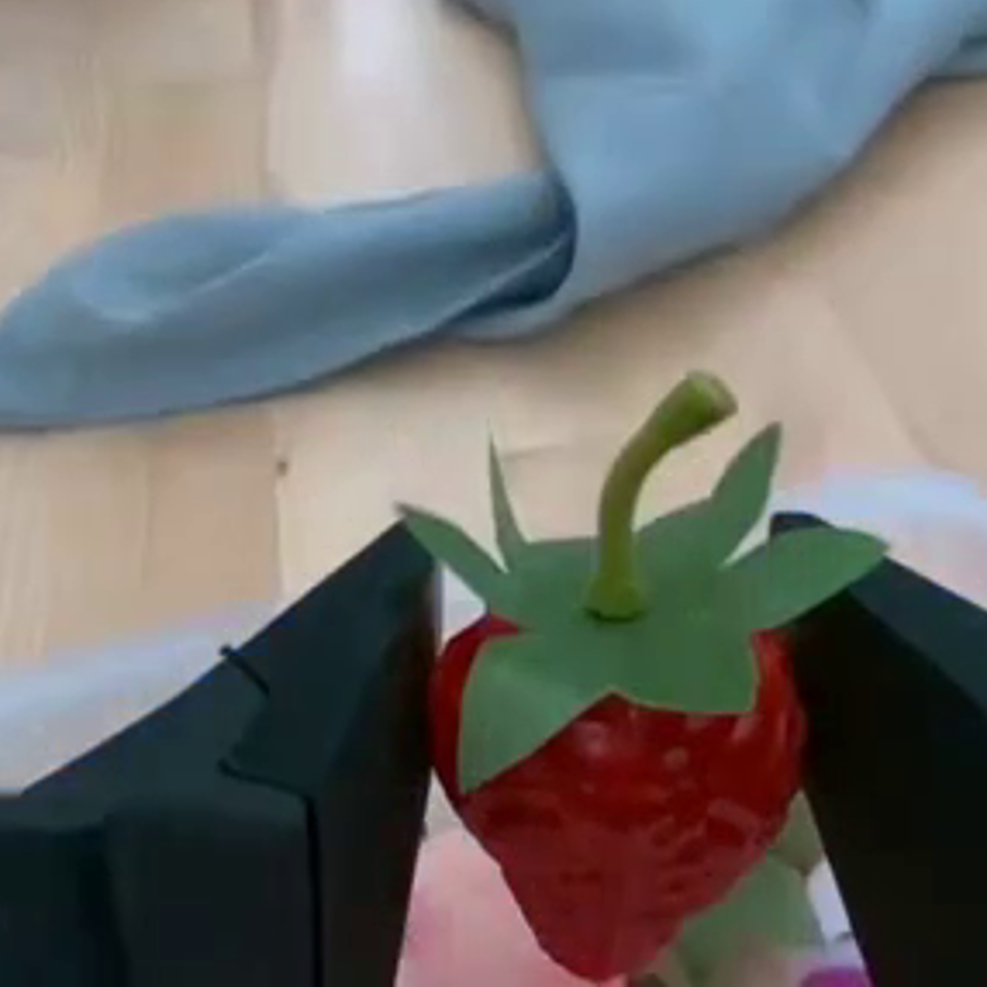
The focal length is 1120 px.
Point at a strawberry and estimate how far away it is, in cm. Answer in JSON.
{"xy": [616, 716], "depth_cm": 8.2}
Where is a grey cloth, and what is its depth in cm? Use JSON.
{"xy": [722, 56], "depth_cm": 29.1}
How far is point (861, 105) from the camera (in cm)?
31.1
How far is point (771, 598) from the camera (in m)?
0.088
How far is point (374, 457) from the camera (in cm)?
25.2
